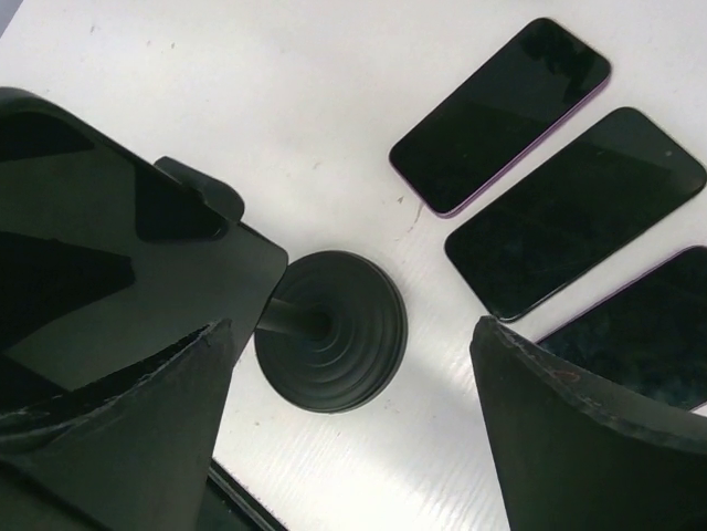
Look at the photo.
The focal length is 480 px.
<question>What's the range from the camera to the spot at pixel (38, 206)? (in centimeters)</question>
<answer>10.7 centimeters</answer>
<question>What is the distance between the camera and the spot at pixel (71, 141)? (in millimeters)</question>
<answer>107 millimeters</answer>
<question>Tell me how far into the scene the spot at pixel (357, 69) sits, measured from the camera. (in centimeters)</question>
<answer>38.7 centimeters</answer>
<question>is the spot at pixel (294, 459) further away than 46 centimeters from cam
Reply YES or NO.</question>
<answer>NO</answer>
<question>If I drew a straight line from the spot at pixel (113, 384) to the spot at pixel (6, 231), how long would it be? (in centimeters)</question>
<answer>4.3 centimeters</answer>
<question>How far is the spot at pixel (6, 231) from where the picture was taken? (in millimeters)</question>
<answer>103 millimeters</answer>
